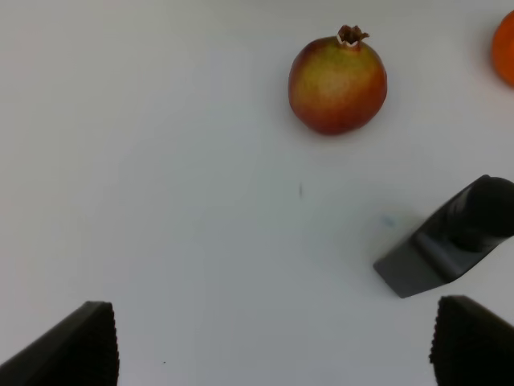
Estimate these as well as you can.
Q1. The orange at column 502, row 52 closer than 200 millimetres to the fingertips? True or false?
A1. false

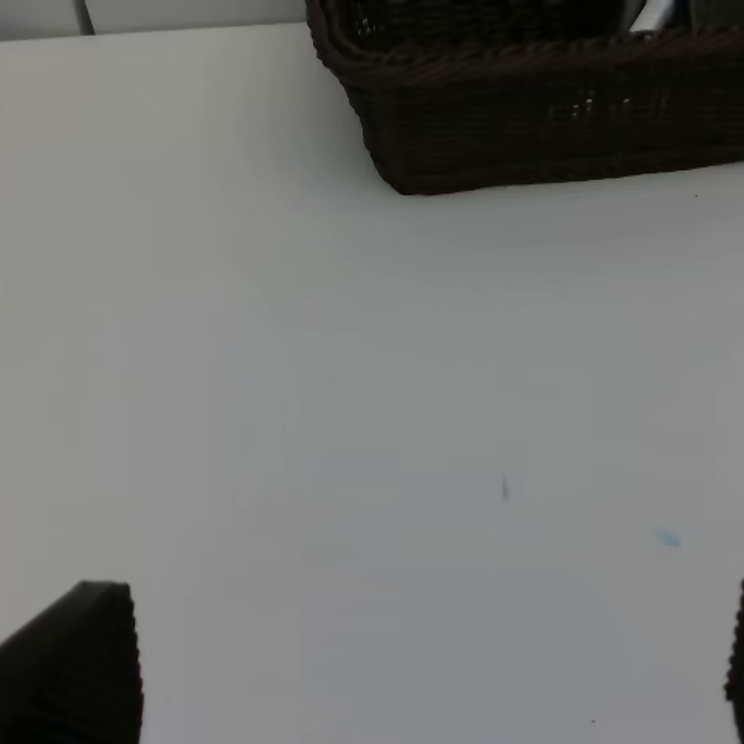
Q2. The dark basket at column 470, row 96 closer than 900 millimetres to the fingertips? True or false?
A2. true

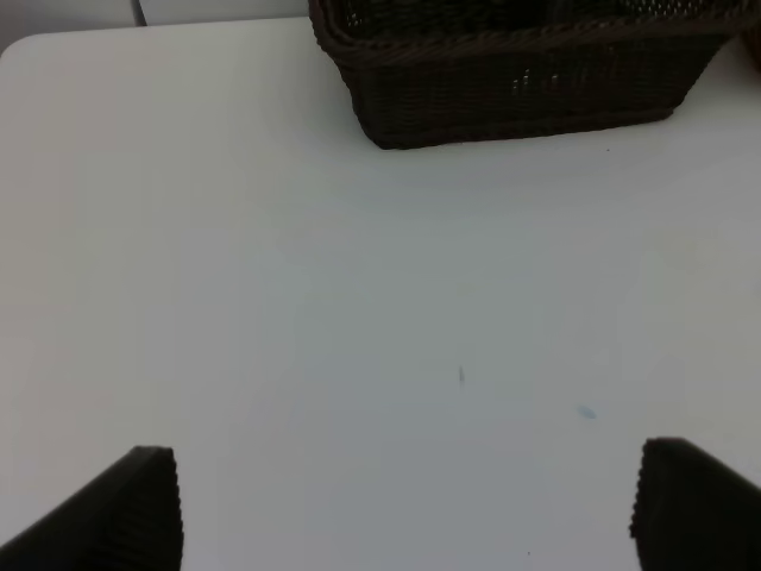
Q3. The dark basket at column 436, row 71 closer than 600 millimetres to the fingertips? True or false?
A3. true

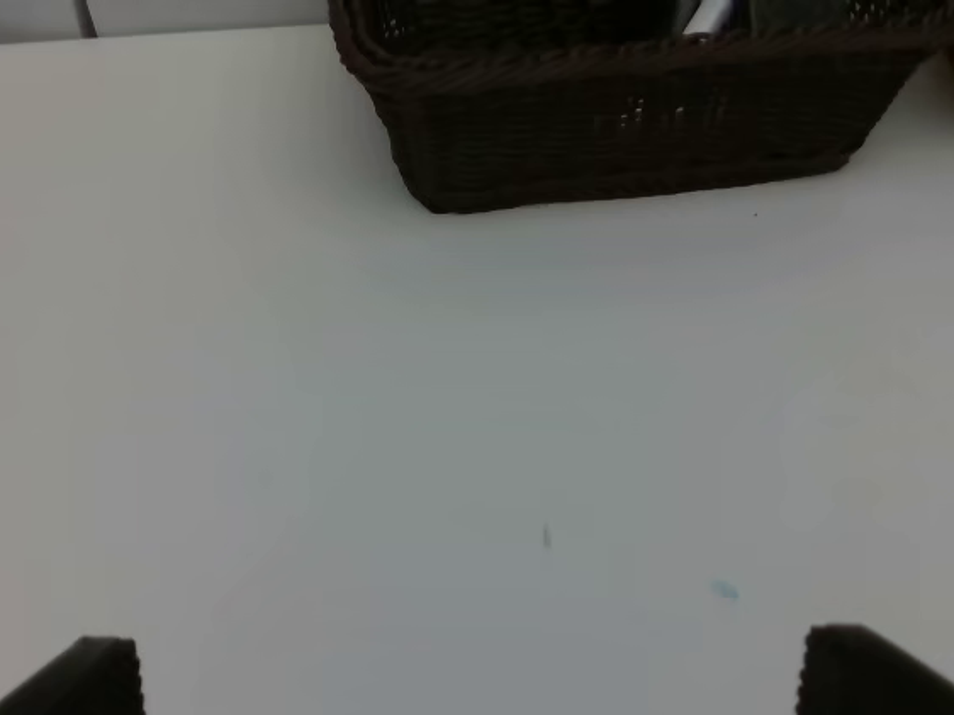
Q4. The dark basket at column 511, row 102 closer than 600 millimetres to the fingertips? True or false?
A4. true

